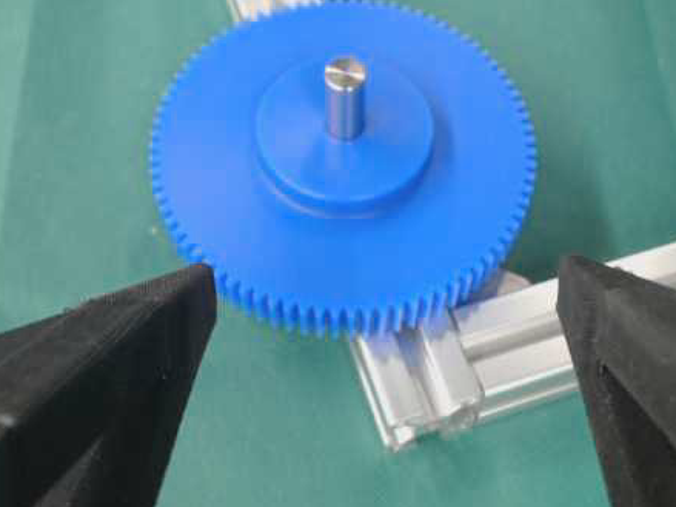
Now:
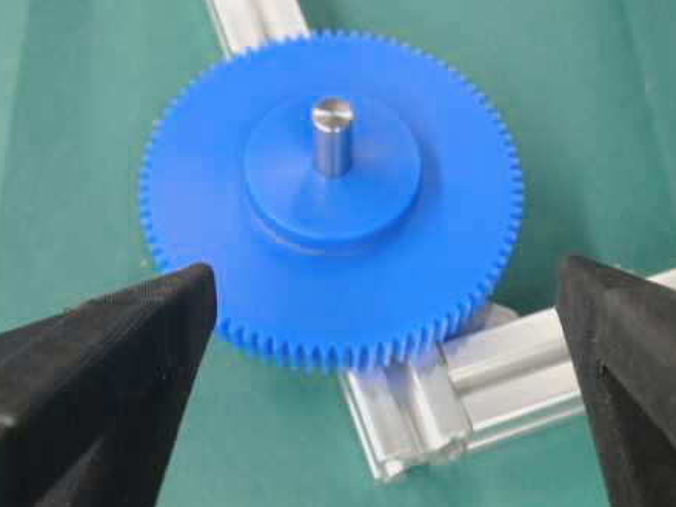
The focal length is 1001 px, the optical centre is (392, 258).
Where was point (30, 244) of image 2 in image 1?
[39, 210]
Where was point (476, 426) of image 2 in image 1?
[488, 391]
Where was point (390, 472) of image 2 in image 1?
[400, 439]
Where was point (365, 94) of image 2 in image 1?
[376, 58]
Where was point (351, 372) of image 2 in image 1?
[362, 336]
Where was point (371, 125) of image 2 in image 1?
[383, 88]
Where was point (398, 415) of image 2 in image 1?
[408, 379]
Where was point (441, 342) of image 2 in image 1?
[452, 308]
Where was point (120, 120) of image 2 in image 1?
[131, 90]
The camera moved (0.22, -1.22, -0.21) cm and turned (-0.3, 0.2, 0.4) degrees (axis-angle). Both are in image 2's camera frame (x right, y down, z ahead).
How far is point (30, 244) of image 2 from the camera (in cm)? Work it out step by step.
In image 1: (39, 210)
Lens distortion: small
With the camera's turn undone = (39, 210) rotated by (0.3, -0.2, -0.4) degrees = (35, 207)
Parallax in y = 207 - 244 = -37 px
Pixels from centre = 207 - 258 = -51 px
Depth = (focal length × move down - pixels from centre × move ahead) / parallax = (1001 × (-1.22) - (-51) × (-0.21)) / (-37) = (-1221.22 - 10.71) / (-37) = -1231.93 / (-37) = 33.3 cm
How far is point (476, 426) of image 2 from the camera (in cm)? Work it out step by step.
In image 1: (488, 391)
Lens distortion: small
With the camera's turn undone = (488, 391) rotated by (0.3, -0.2, -0.4) degrees = (485, 385)
Parallax in y = 385 - 426 = -41 px
Pixels from centre = 385 - 258 = 127 px
Depth = (focal length × move down - pixels from centre × move ahead) / parallax = (1001 × (-1.22) - 127 × (-0.21)) / (-41) = (-1221.22 - (-26.67)) / (-41) = -1194.55 / (-41) = 29.1 cm
